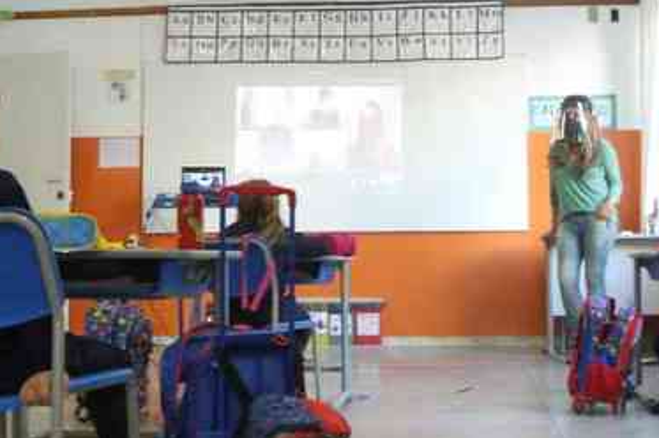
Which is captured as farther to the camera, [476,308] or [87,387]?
[476,308]

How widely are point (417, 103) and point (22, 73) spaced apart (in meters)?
3.11

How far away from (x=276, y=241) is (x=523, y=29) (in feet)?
14.5

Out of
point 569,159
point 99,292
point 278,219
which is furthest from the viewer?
point 569,159

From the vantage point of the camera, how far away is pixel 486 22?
6681 mm

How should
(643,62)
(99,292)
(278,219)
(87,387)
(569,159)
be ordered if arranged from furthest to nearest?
1. (643,62)
2. (569,159)
3. (278,219)
4. (99,292)
5. (87,387)

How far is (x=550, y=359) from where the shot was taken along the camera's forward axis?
5524 mm

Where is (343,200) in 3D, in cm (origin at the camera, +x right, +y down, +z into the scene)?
(12, -15, 677)

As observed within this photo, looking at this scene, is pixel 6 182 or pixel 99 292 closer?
pixel 6 182

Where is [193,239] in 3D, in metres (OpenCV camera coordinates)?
(-0.49, 0.07, 3.18)

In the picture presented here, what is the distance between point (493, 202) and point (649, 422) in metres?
3.46

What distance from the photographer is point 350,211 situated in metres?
6.76

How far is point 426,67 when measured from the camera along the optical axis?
264 inches

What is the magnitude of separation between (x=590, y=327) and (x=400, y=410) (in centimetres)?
88

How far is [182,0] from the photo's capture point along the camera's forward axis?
7.10 metres

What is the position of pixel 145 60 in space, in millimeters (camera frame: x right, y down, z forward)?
(-1463, -1272, 7059)

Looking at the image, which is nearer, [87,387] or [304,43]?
[87,387]

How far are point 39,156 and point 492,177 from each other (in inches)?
139

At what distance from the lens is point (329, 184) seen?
6781 millimetres

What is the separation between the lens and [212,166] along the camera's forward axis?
6.86 meters

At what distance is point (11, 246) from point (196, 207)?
1.30 m

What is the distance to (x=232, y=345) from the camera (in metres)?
1.69

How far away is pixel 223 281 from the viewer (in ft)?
6.30
